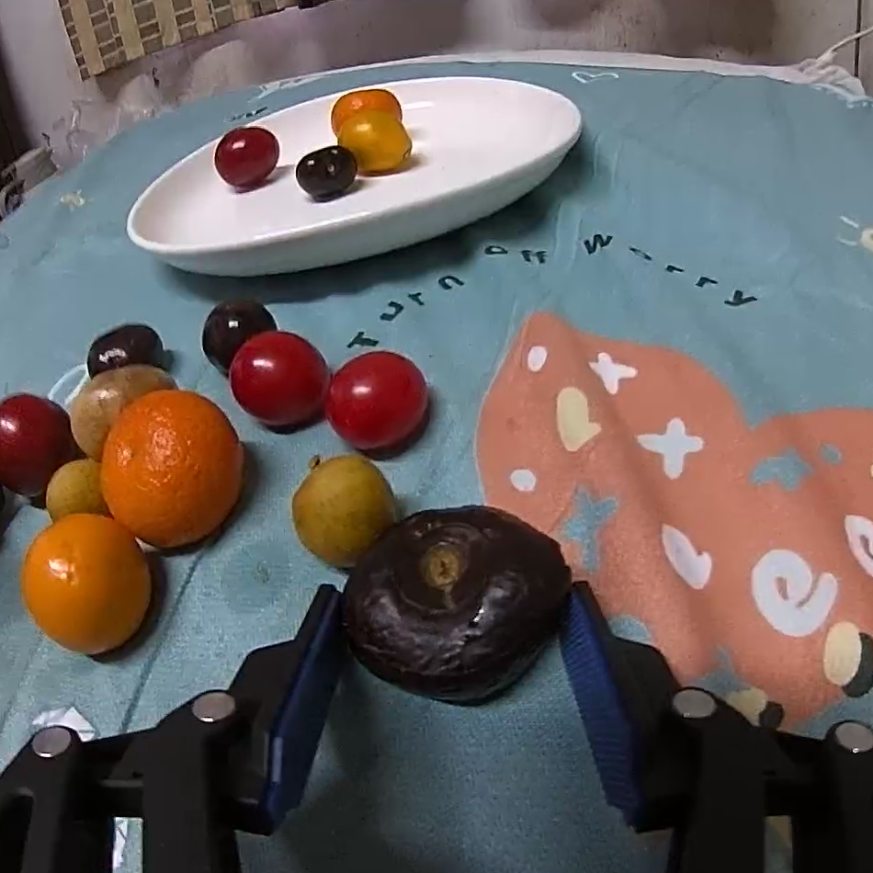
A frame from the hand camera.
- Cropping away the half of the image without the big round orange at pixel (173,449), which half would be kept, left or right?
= left
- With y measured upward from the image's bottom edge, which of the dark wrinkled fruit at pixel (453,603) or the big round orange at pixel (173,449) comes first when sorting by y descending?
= the big round orange
